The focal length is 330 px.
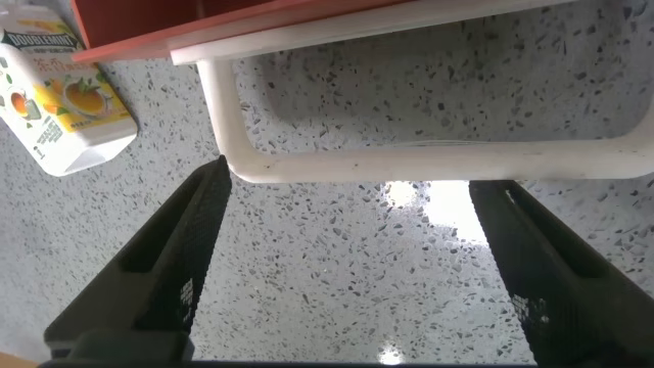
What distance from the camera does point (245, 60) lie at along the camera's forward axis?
0.163 meters

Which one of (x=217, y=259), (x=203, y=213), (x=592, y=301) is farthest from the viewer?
(x=217, y=259)

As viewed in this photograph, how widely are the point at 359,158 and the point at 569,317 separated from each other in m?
0.073

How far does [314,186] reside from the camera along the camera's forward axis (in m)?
0.178

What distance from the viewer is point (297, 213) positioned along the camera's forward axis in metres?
0.188

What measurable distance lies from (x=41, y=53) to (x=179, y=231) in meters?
0.159

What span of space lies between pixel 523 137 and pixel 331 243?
0.354 feet

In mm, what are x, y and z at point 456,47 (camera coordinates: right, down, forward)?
(53, -56, 133)

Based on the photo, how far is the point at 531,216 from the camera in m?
0.091

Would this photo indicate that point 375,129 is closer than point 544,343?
No

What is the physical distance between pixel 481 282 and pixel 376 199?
0.068 m

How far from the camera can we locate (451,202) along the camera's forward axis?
0.517ft

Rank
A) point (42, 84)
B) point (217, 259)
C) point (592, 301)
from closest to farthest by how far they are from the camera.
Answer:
point (592, 301), point (42, 84), point (217, 259)

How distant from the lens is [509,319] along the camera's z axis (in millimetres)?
171

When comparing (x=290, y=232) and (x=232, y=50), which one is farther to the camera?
(x=290, y=232)

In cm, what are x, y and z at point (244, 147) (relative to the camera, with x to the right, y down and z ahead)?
(-3.2, -1.6, 13.4)

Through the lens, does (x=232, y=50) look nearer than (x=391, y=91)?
Yes

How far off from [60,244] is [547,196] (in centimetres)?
34.8

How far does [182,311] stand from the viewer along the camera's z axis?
0.080 metres

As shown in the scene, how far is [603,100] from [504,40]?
4.3 cm

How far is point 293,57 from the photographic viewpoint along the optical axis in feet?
0.510

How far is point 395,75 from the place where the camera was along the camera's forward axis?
144mm

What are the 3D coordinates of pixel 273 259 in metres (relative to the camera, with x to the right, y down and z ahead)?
(-0.032, 0.044, 0.207)
